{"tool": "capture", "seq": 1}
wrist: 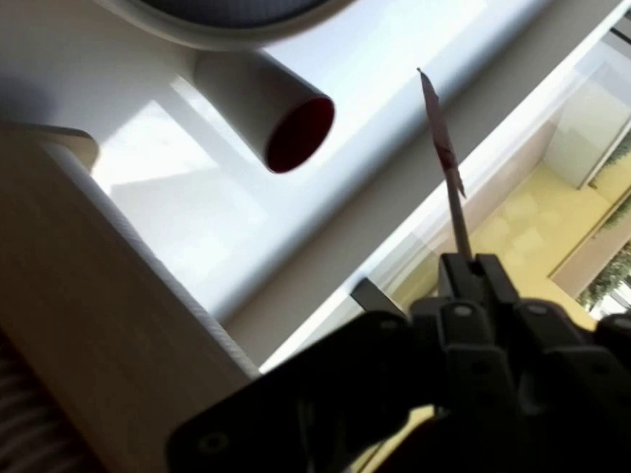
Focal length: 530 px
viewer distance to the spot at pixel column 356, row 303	1117 mm
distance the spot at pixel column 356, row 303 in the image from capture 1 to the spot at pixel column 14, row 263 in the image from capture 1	878 mm
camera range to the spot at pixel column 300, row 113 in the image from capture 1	498 mm
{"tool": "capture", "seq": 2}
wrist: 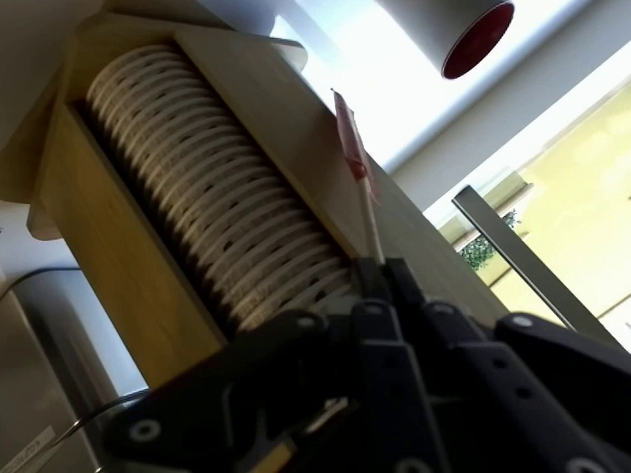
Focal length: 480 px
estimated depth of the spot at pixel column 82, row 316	493 mm
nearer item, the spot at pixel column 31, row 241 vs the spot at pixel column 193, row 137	the spot at pixel column 193, row 137
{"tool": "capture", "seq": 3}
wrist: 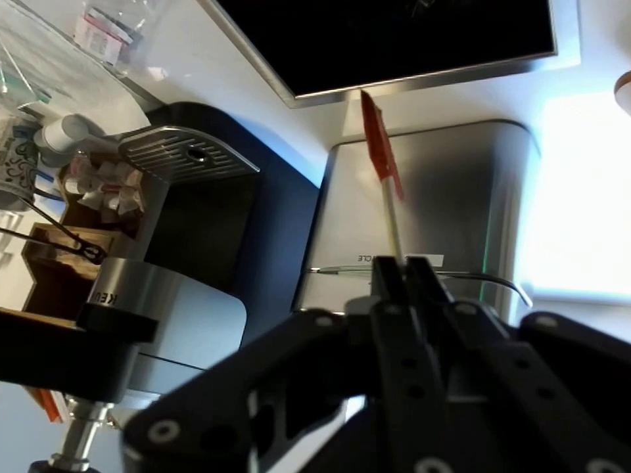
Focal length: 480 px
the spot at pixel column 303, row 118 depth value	549 mm
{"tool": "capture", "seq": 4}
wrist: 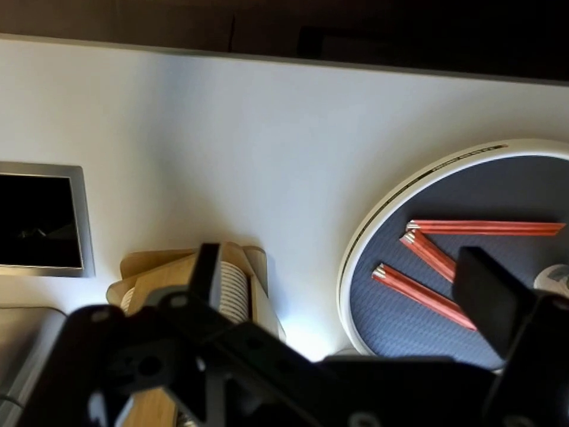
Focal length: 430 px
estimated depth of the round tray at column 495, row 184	603 mm
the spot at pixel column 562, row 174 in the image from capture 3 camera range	539 mm
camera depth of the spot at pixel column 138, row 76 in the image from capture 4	506 mm
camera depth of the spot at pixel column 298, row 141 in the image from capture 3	599 mm
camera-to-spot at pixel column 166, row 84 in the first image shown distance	480 mm
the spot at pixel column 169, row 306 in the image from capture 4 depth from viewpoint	111 mm
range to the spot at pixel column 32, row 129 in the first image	391 mm
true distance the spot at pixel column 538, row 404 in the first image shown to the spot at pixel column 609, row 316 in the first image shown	32 mm
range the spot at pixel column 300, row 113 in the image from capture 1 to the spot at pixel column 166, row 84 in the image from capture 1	120 mm
